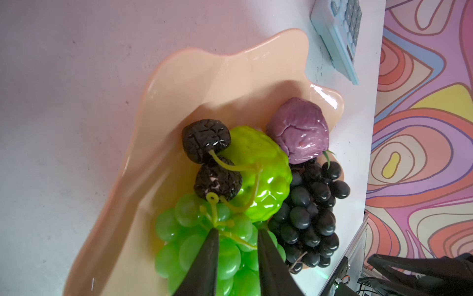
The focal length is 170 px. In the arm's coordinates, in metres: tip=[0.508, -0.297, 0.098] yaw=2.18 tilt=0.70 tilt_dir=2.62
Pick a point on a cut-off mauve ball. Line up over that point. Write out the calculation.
Cut-off mauve ball: pixel (296, 127)
Spot straight below the gripper: (231, 236)
Error right in the image ≈ 0.074 m
Error up in the image ≈ 0.056 m
Image right, in the arm's axes = (cos(yaw), sin(yaw)) = (cos(2.18), sin(2.18)) = (-0.572, 0.820)
Image up, in the arm's axes = (-sin(yaw), cos(yaw)) = (-0.820, -0.572)
Move = error right × image right + error up × image up = 0.074 × (-0.572, 0.820) + 0.056 × (-0.820, -0.572) = (-0.088, 0.029) m
Target = tip + move = (0.508, -0.297) + (-0.088, 0.029) = (0.420, -0.268) m
Length of the move = √((-0.088)² + 0.029²) = 0.093 m
Already lined up (within 0.02 m)? 0.093 ≥ 0.02, so no
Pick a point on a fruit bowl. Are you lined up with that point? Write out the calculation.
Fruit bowl: pixel (252, 73)
Spot straight below the gripper: (231, 236)
Error right in the image ≈ 0.037 m
Error up in the image ≈ 0.094 m
Image right, in the arm's axes = (cos(yaw), sin(yaw)) = (cos(2.18), sin(2.18)) = (-0.572, 0.820)
Image up, in the arm's axes = (-sin(yaw), cos(yaw)) = (-0.820, -0.572)
Move = error right × image right + error up × image up = 0.037 × (-0.572, 0.820) + 0.094 × (-0.820, -0.572) = (-0.098, -0.023) m
Target = tip + move = (0.508, -0.297) + (-0.098, -0.023) = (0.410, -0.320) m
Length of the move = √((-0.098)² + (-0.023)²) = 0.101 m
Lined up (within 0.02 m)? 0.101 ≥ 0.02, so no
